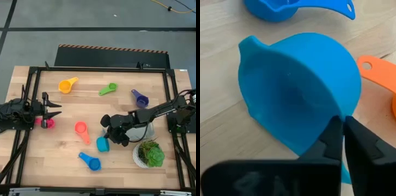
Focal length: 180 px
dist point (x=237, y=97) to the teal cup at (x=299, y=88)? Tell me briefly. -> The distance is about 0.056 meters.
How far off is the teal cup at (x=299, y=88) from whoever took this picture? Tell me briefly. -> The depth is 0.152 meters.
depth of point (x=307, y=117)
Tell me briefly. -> It's roughly 0.151 meters from the lens.
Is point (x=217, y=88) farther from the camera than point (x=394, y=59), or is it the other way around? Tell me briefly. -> Point (x=394, y=59) sits farther back.
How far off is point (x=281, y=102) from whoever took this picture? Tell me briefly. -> About 0.157 meters.
